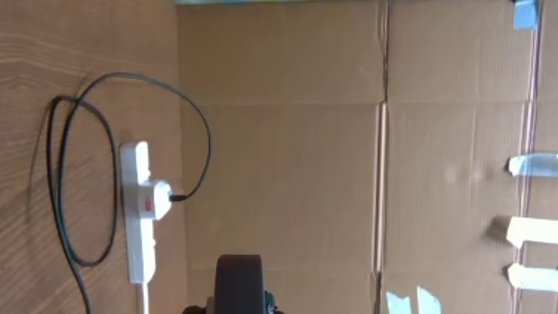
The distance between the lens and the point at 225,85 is 104 centimetres.
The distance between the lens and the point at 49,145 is 44 centimetres.
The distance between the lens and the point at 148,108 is 79 centimetres.
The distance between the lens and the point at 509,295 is 111 centimetres.
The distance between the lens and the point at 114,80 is 63 centimetres.
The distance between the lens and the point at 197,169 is 107 centimetres.
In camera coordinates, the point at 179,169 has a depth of 102 centimetres.
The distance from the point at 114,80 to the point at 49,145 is 21 centimetres.
